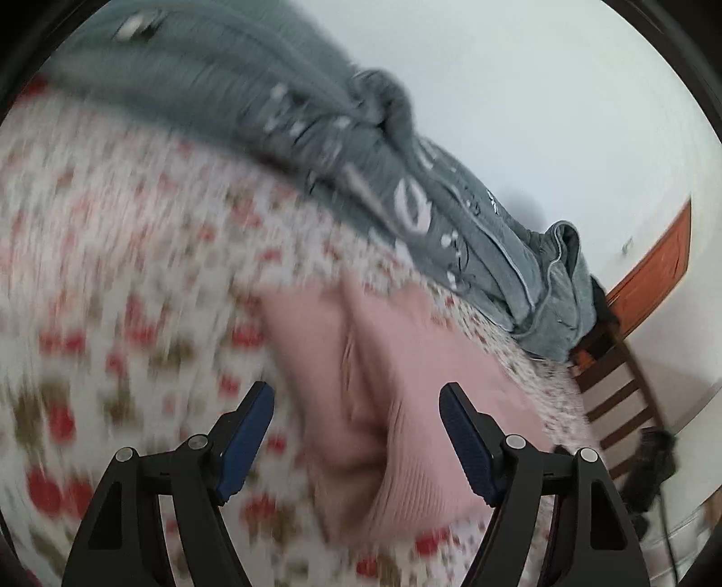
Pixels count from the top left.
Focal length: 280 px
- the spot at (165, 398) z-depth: 0.11 m
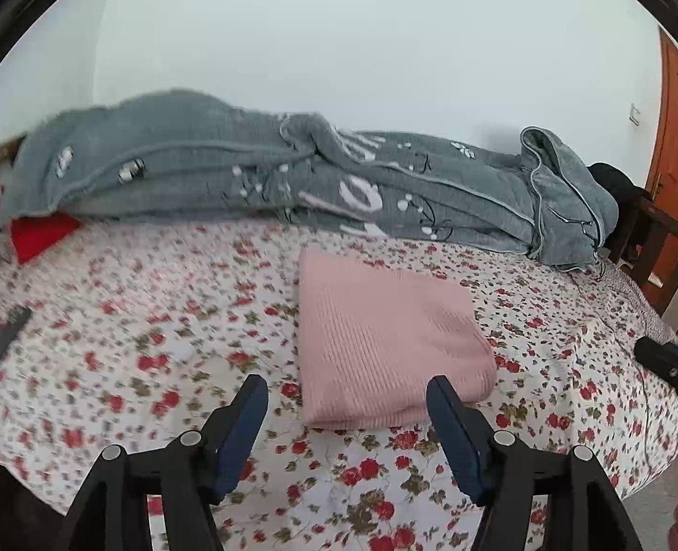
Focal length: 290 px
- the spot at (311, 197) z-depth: 0.58 m
